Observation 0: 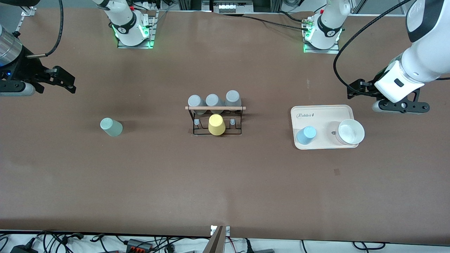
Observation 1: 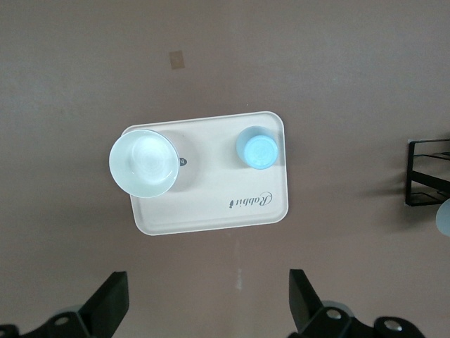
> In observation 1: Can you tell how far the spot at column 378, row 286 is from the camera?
Depth: 59.6cm.
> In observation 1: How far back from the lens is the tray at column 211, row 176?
The camera is 53.5cm from the tray at column 211, row 176.
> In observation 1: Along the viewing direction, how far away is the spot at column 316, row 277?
About 58.9cm.
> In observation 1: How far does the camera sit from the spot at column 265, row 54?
It's about 48.8cm away.
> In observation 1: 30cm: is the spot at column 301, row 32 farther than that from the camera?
Yep
